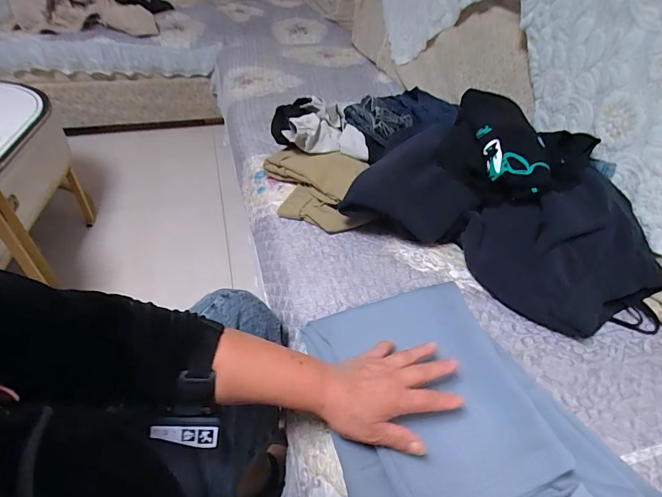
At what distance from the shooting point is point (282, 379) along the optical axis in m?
0.379

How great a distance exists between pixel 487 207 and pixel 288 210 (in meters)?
0.355

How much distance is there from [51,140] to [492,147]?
1.242 metres

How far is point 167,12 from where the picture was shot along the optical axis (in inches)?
64.92

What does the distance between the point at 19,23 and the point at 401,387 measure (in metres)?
1.862

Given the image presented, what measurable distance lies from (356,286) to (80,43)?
1.478m

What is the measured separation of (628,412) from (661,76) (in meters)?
0.500

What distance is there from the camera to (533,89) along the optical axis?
0.812 metres

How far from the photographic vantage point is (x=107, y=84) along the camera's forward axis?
152.4 centimetres

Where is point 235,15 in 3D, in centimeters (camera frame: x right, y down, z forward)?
(-44.0, -107.3, 178.7)

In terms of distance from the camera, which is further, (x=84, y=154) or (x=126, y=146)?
(x=126, y=146)

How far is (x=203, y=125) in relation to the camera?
1759mm

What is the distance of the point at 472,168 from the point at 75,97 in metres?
1.617

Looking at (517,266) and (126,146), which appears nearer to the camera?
(517,266)

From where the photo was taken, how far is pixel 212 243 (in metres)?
1.402

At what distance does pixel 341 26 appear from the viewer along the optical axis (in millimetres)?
1757

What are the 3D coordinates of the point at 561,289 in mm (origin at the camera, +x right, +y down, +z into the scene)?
(318, 57, 535)

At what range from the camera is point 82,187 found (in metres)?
1.325

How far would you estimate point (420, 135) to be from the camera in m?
0.767

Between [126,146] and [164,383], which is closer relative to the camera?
[164,383]

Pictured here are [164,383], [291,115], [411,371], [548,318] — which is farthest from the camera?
[291,115]

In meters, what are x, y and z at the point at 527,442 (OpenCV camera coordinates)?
(0.218, 0.214, 0.430)

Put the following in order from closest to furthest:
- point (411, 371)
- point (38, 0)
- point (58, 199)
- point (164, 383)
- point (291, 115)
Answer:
point (164, 383), point (411, 371), point (291, 115), point (58, 199), point (38, 0)
